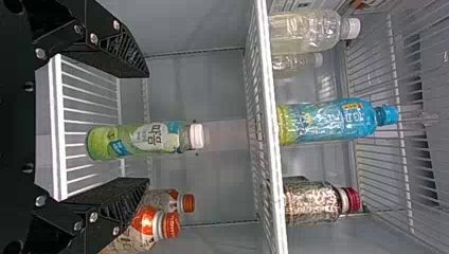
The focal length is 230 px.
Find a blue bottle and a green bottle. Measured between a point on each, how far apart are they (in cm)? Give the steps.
Blue bottle: pixel (345, 119), depth ≈ 33.7 cm
Green bottle: pixel (155, 139), depth ≈ 34.8 cm
Offset in the image plane ≈ 28.5 cm
Depth offset = 34.8 - 33.7 = 1.1 cm
Total distance = √(offset in the image plane² + depth offset²) = √(28.5² + 1.1²) = 28.5 cm
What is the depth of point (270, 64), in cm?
29.4
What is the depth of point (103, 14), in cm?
12.6
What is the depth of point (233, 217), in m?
0.640
